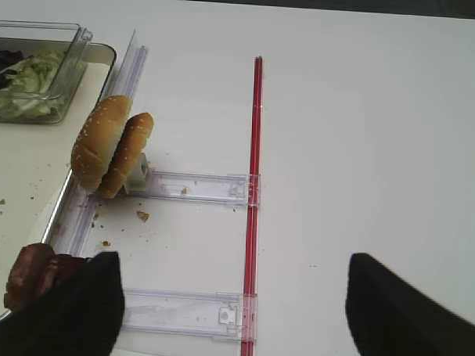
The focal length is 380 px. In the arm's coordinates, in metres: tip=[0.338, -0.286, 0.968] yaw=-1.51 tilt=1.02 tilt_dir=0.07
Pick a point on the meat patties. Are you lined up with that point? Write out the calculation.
Meat patties: pixel (34, 275)
Where the gripper would land if it went straight down: below the picture
Error right in the picture ≈ -0.142 m
Error up in the picture ≈ 0.062 m
Picture right, in the arm's axes = (cos(yaw), sin(yaw)) = (cos(-1.51), sin(-1.51)) = (0.061, -0.998)
Picture up, in the arm's axes = (-sin(yaw), cos(yaw)) = (0.998, 0.061)
Move = error right · picture right + error up · picture up = -0.142 · (0.061, -0.998) + 0.062 · (0.998, 0.061) = (0.053, 0.145) m
Target = tip + move = (0.338, -0.286) + (0.053, 0.145) = (0.391, -0.141) m
Length of the move = √(0.053² + 0.145²) = 0.154 m
Lined up (within 0.02 m)? 0.154 ≥ 0.02, so no
